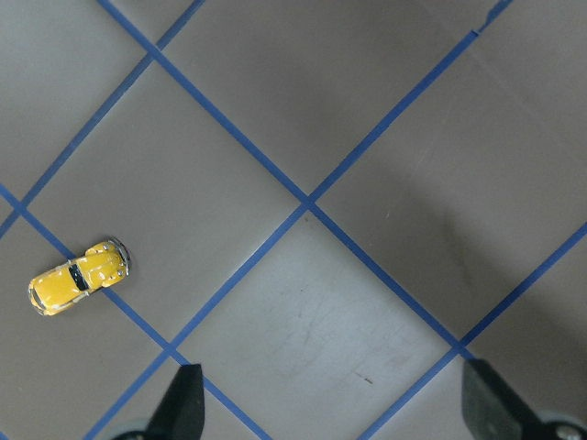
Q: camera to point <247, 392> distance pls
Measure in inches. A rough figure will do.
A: Approximately 20 in.
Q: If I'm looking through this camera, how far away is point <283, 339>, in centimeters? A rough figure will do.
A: Point <283, 339> sits about 50 cm away.
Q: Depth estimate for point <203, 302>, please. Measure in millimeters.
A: 498 mm or so.
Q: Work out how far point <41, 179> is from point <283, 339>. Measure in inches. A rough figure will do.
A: Best guess: 13 in.
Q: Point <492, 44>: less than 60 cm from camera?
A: yep
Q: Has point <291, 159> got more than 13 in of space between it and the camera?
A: yep
